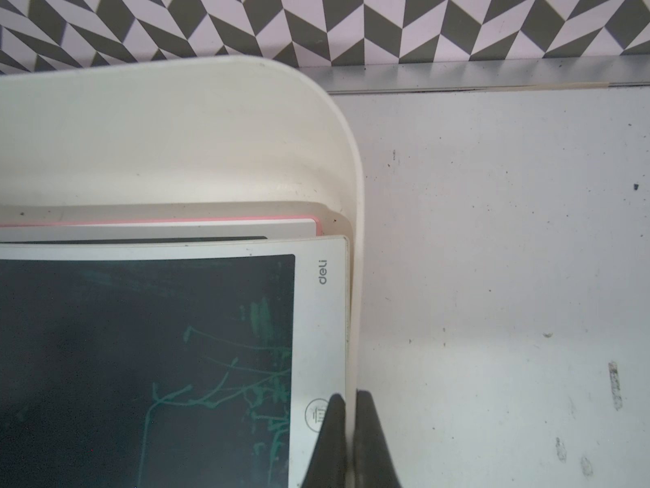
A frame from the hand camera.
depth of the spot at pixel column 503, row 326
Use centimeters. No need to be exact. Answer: I'd say 16 centimeters.
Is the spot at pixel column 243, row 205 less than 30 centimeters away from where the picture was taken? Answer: Yes
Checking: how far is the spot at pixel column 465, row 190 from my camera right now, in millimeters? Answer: It's about 180 millimeters away.
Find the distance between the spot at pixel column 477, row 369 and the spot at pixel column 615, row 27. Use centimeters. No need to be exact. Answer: It's about 22 centimeters.
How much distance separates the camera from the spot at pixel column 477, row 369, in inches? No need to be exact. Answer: 6 inches, roughly.
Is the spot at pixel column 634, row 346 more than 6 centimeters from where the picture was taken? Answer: Yes
